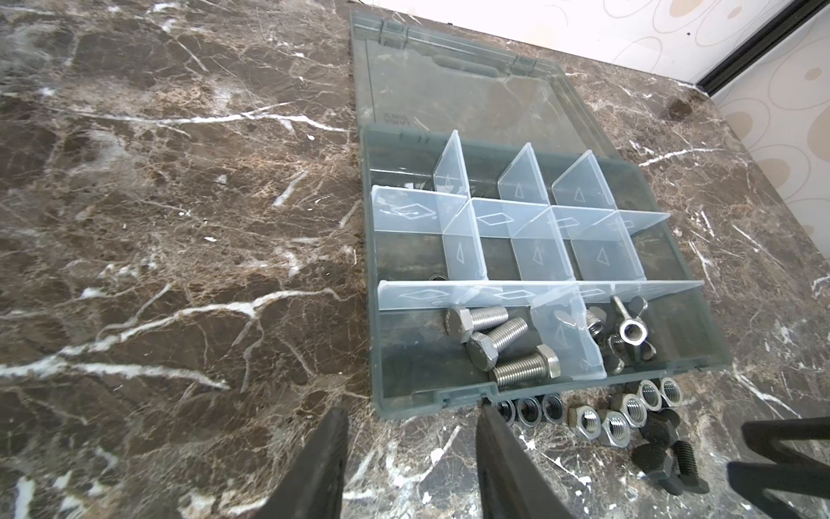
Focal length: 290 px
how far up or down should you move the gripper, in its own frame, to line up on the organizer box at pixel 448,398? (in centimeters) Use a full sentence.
The up/down move of the end effector in its own frame that lines it up with the organizer box at pixel 448,398 is 6 cm down.

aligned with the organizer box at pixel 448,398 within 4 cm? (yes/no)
no

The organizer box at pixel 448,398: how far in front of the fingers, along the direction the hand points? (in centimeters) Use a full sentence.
Along the gripper's pointing direction, the organizer box at pixel 448,398 lies ahead of the fingertips by 6 cm.

